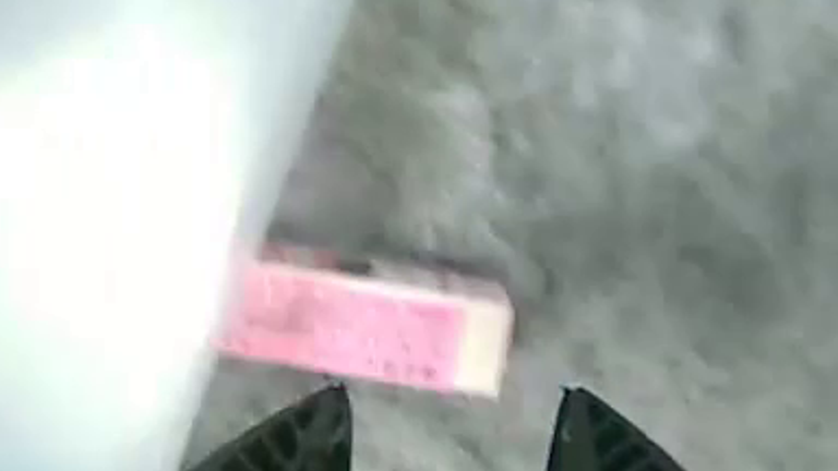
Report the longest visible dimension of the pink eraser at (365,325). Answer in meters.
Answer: 0.047 meters
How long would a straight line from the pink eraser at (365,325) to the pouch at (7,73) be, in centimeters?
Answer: 7.0 centimeters
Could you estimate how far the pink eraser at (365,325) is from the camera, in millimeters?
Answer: 160 millimeters
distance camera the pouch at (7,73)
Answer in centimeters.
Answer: 15.9 centimeters
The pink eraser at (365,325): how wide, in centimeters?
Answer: 2.0 centimeters
